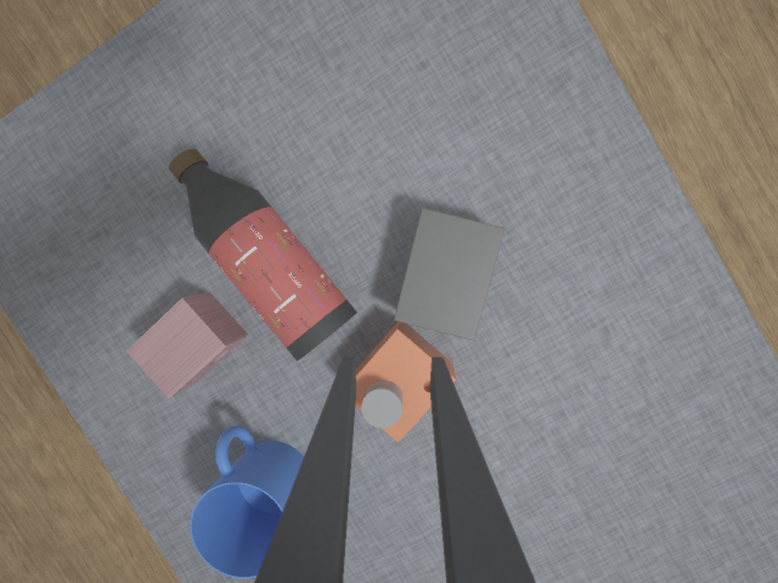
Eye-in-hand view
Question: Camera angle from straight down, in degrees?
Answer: 8

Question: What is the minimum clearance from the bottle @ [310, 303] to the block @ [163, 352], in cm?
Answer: 3.7

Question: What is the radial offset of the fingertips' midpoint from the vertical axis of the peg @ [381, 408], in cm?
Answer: 10.5

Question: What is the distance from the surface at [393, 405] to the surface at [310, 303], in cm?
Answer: 10.6

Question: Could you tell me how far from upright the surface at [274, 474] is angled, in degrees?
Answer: 2

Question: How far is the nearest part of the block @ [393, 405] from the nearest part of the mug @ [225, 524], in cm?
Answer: 9.2

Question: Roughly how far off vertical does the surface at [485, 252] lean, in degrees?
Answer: 90

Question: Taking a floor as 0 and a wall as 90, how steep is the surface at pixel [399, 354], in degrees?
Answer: 0

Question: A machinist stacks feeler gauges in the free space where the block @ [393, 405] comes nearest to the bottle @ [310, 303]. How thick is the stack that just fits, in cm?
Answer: 3.5

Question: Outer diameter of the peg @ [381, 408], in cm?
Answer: 3.3

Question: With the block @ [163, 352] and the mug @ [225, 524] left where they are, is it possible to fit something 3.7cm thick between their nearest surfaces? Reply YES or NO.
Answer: YES

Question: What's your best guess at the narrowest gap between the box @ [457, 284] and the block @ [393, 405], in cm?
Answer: 0.7

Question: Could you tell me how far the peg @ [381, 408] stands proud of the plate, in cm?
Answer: 2.3

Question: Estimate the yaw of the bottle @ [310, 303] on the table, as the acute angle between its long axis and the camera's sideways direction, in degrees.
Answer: 51

